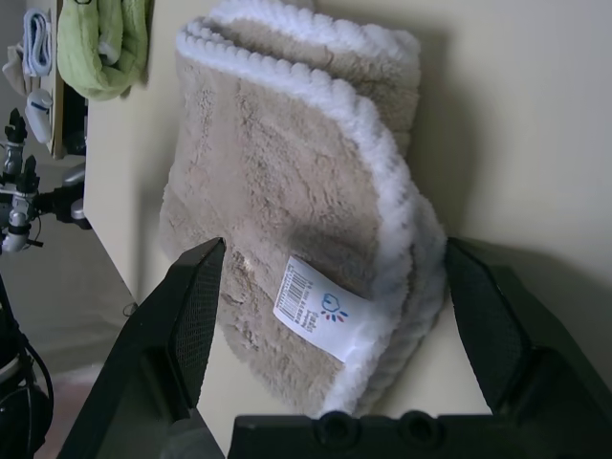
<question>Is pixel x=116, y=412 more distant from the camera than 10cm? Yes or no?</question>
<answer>No</answer>
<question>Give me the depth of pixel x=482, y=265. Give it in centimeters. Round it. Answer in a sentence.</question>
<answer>The distance from the camera to pixel x=482, y=265 is 10cm.</answer>
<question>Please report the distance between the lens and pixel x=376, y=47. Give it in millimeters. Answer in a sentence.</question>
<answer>In camera coordinates, pixel x=376, y=47 has a depth of 121mm.</answer>
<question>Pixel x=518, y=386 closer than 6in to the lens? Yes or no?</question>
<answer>Yes</answer>
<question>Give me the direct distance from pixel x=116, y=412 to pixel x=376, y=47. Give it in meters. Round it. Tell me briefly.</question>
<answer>Straight-line distance, pixel x=116, y=412 to pixel x=376, y=47: 0.12m.</answer>
